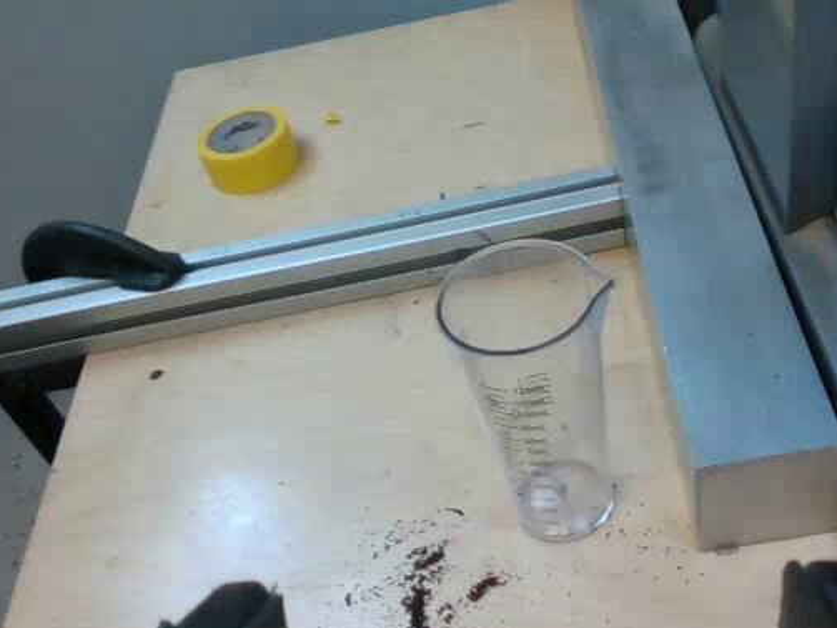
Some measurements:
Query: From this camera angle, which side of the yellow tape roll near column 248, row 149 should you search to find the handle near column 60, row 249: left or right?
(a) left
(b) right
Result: (a)
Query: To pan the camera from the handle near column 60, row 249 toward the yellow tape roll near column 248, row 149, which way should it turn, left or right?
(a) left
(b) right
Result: (b)
